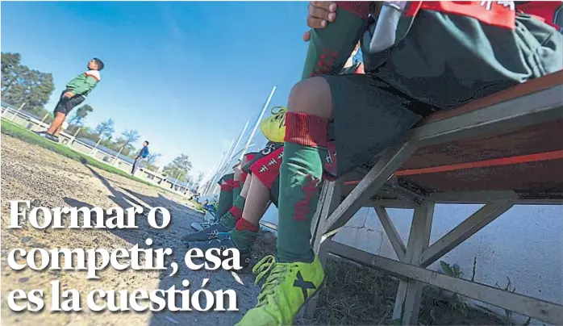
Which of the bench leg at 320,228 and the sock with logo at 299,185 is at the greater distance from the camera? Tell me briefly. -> That would be the bench leg.
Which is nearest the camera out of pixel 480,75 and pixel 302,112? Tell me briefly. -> It's pixel 480,75.
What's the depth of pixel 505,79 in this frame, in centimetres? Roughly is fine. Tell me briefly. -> The depth is 69 cm.
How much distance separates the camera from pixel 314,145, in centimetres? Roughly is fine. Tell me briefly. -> 80 cm from the camera.
